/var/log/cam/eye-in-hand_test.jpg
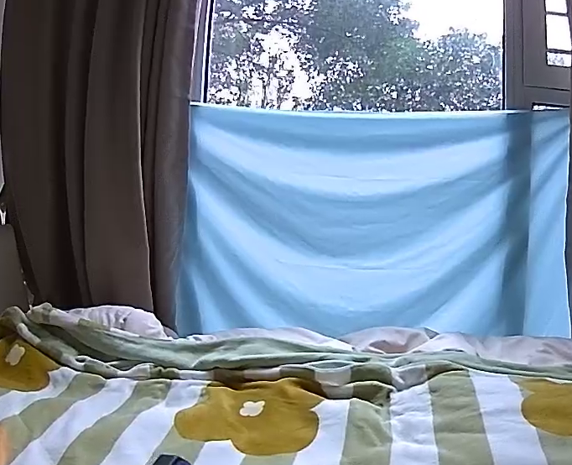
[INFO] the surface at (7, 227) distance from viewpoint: 1.33 metres
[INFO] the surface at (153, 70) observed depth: 1.27 metres
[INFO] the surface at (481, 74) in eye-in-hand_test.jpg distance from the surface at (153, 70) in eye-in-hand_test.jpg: 0.88 metres
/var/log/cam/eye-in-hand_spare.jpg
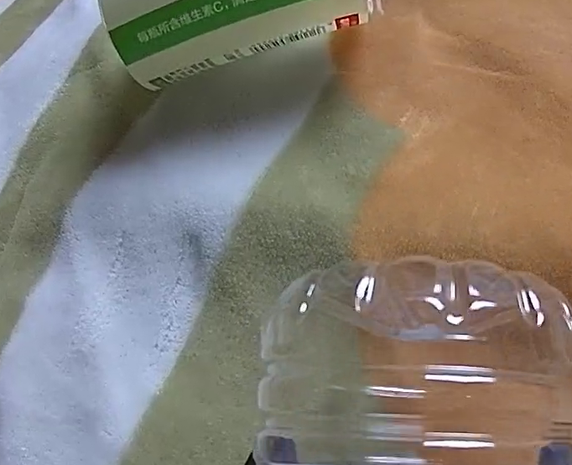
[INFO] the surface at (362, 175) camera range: 0.16 metres
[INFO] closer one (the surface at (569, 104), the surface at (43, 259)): the surface at (569, 104)
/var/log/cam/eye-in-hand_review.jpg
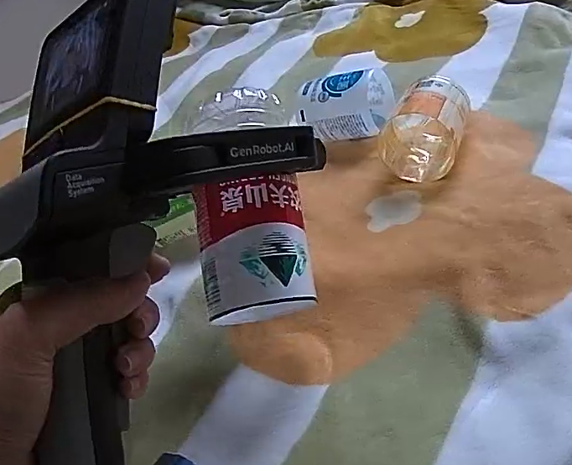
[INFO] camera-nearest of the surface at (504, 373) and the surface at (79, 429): the surface at (79, 429)
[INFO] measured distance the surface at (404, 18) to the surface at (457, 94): 0.34 metres
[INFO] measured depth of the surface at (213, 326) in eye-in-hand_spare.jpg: 0.15 metres
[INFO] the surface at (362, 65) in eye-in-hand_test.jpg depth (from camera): 1.39 metres
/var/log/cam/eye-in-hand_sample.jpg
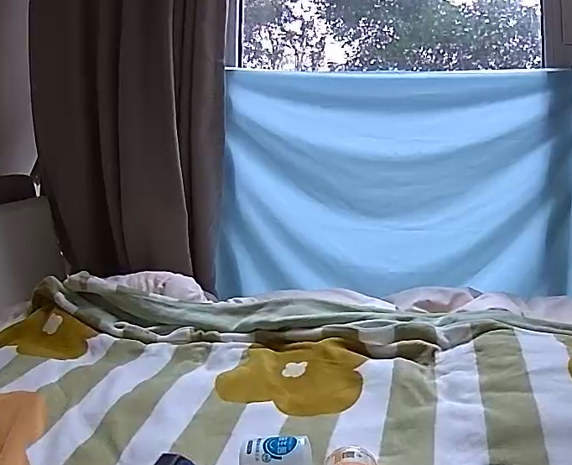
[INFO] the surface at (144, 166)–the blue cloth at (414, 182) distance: 0.70 metres
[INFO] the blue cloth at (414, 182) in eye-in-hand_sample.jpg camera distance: 1.33 metres
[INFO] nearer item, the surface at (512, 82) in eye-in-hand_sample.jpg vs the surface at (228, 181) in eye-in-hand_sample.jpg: the surface at (512, 82) in eye-in-hand_sample.jpg
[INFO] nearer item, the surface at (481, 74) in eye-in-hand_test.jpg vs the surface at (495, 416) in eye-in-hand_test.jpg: the surface at (495, 416) in eye-in-hand_test.jpg
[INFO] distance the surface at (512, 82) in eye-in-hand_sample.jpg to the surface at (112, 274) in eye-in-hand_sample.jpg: 1.19 metres
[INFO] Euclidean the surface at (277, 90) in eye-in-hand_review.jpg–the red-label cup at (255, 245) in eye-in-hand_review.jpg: 0.41 metres
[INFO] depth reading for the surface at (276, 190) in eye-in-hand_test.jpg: 1.41 metres
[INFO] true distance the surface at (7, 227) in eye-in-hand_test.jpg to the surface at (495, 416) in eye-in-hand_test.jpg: 1.33 metres
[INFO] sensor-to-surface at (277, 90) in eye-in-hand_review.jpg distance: 0.62 metres
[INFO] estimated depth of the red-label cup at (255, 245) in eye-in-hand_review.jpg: 0.25 metres
